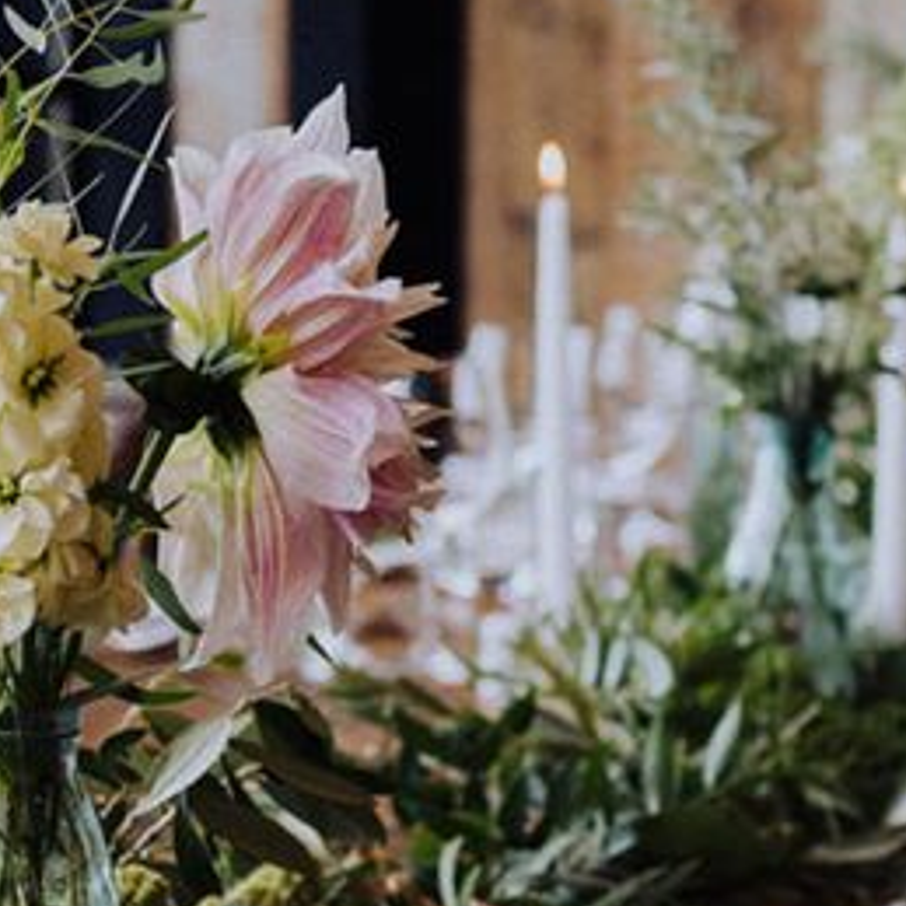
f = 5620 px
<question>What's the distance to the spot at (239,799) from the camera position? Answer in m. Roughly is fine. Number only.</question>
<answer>1.76</answer>
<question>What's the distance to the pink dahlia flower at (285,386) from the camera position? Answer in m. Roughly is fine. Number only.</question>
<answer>1.64</answer>
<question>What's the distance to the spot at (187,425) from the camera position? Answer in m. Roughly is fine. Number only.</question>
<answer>1.63</answer>
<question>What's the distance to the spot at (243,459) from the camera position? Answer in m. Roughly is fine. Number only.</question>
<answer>1.64</answer>
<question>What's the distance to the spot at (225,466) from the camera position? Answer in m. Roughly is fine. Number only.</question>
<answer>1.65</answer>
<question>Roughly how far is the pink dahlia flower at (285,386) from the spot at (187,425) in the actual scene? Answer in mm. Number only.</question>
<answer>33</answer>
